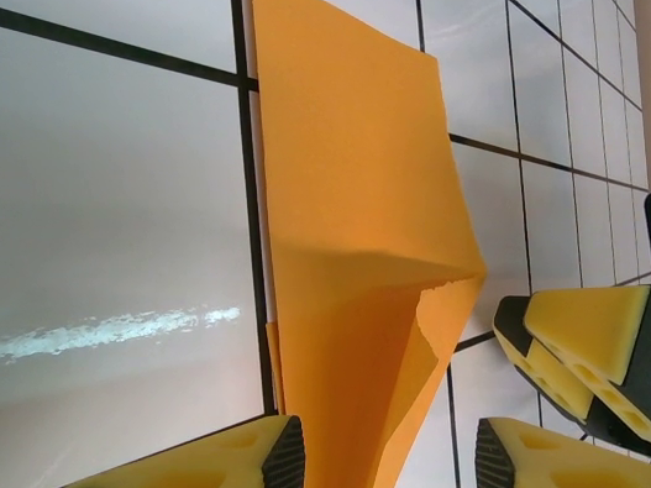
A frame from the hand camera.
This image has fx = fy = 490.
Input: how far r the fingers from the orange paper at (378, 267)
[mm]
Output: Approximately 98mm.
